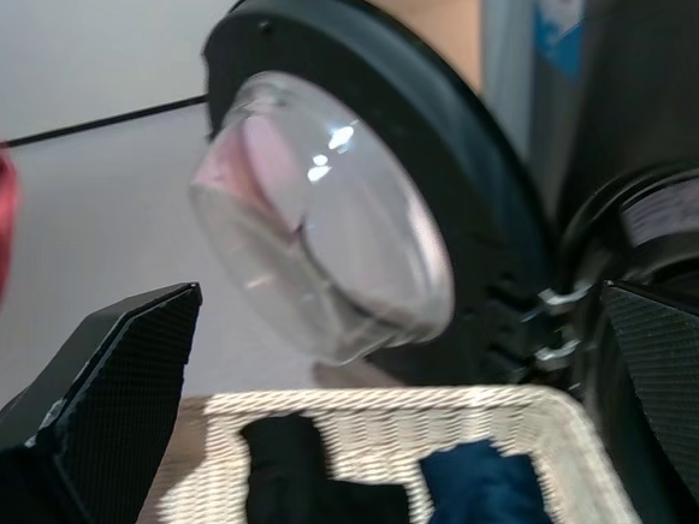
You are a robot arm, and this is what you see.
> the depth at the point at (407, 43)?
It's roughly 285 mm from the lens.
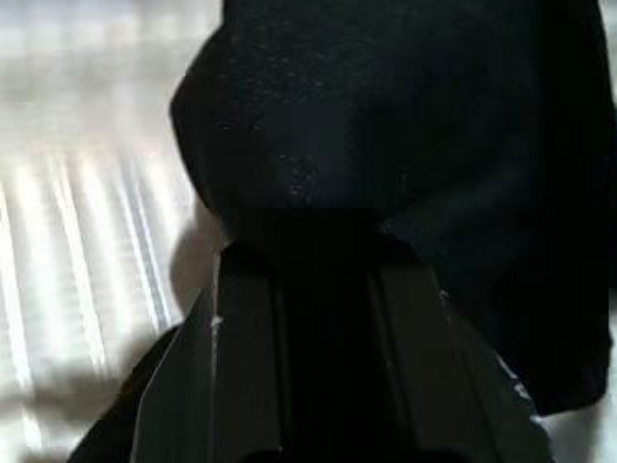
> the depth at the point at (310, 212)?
It's roughly 104 mm from the lens.
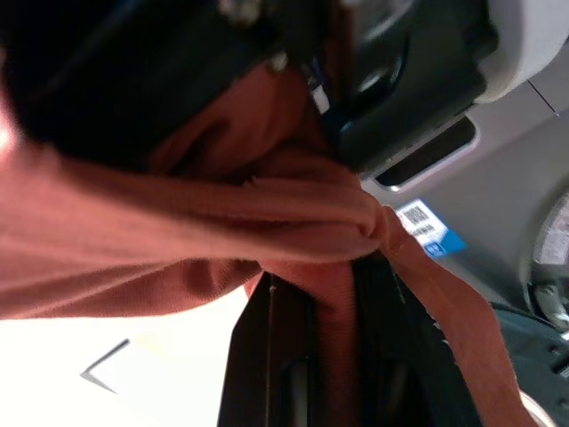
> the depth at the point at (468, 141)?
It's roughly 288 mm from the lens.
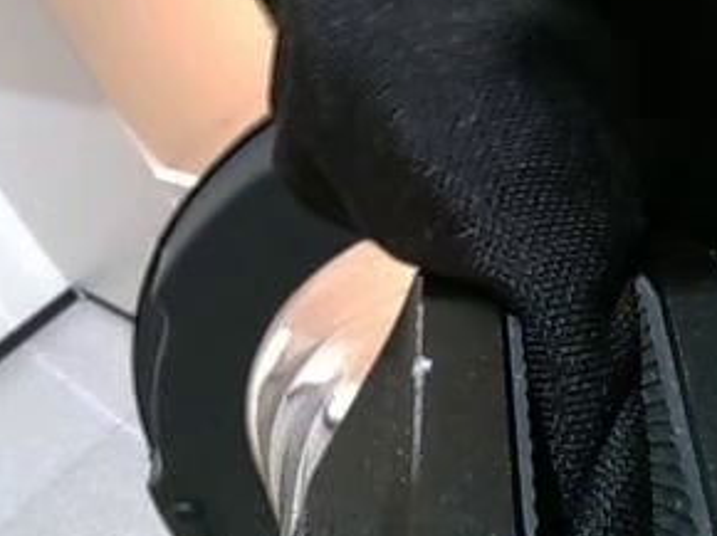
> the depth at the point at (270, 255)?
It's roughly 410 mm from the lens.
